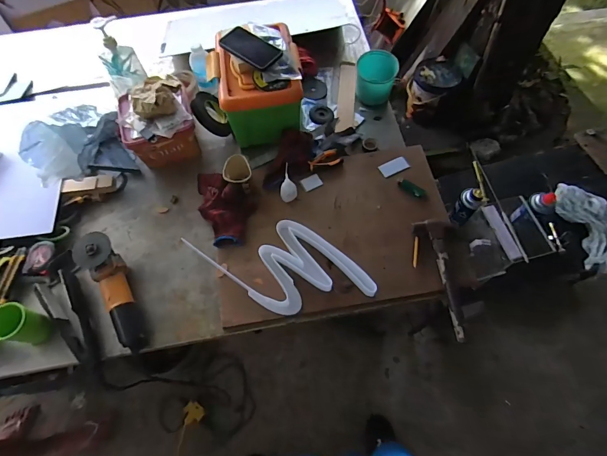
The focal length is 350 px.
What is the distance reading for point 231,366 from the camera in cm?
143.6

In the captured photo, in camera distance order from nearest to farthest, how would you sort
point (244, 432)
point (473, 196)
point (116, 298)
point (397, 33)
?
1. point (116, 298)
2. point (473, 196)
3. point (244, 432)
4. point (397, 33)

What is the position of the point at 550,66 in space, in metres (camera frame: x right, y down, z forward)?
(1.493, -0.975, 2.105)

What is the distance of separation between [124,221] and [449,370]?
4.278 ft

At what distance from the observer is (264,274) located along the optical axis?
2.741 ft

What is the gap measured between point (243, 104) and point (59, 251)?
587mm

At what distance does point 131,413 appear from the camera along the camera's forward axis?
1.35m

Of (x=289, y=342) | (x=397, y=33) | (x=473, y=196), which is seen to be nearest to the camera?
(x=473, y=196)

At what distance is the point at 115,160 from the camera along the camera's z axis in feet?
3.33

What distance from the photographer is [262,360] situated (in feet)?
5.06

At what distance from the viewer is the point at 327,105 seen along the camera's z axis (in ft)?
3.56

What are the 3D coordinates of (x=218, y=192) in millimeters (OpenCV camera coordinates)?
(-216, -90, 888)

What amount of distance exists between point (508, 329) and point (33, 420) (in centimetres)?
192.5

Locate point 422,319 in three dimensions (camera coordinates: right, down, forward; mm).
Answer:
(515, 396, 1510)

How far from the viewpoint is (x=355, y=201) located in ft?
2.99

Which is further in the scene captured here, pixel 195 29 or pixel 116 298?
pixel 195 29

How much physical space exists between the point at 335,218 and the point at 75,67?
3.458ft

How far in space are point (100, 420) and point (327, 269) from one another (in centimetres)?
114.9

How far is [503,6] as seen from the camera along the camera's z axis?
1376mm

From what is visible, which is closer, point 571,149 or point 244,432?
point 571,149

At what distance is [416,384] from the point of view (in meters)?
1.46

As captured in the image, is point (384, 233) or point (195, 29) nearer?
point (384, 233)

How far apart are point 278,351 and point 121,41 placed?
133.6 centimetres
